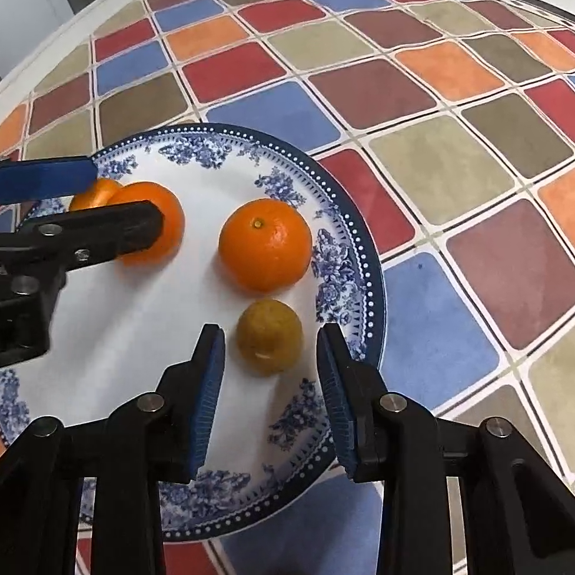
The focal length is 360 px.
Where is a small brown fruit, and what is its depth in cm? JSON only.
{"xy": [269, 342], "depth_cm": 13.0}
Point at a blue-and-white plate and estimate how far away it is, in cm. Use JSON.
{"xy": [146, 313], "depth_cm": 16.4}
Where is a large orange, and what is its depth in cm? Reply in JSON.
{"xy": [173, 232], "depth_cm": 16.2}
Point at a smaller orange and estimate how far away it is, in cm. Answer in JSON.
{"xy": [94, 192], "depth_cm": 17.2}
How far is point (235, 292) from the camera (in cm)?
16.3
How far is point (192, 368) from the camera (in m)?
0.091
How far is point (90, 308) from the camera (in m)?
0.169
